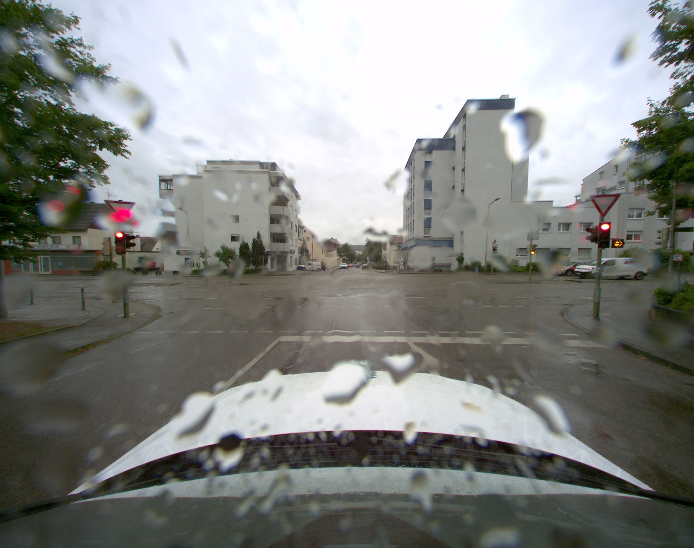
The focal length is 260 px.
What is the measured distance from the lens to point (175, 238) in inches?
1585

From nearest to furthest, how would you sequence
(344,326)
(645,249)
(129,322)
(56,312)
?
(344,326), (129,322), (56,312), (645,249)

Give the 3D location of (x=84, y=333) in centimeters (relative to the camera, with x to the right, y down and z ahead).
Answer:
(-722, 161, 701)

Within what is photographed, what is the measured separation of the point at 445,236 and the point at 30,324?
132 ft

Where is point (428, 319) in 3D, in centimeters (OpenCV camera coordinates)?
(248, 149, 842)

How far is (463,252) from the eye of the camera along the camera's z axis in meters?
34.8

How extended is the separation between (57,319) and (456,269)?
1351 inches

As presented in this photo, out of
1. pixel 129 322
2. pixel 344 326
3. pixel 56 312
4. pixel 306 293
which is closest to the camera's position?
pixel 344 326

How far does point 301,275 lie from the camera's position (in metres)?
33.1

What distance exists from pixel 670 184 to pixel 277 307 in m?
18.3

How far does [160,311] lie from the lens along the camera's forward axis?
11.8m

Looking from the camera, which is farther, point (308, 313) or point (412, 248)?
point (412, 248)

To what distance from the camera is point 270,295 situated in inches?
638

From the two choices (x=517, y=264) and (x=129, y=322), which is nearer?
(x=129, y=322)

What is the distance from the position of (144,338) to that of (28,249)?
4563mm

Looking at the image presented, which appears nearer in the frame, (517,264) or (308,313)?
(308,313)

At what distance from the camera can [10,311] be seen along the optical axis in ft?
32.6

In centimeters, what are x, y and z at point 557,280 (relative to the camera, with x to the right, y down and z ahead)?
(1785, 67, 2252)

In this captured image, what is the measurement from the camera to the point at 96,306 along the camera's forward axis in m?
12.5

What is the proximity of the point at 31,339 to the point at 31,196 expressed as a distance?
364cm

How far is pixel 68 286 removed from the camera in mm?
22842

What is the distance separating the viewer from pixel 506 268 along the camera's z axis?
31355mm

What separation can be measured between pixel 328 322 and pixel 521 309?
26.0ft
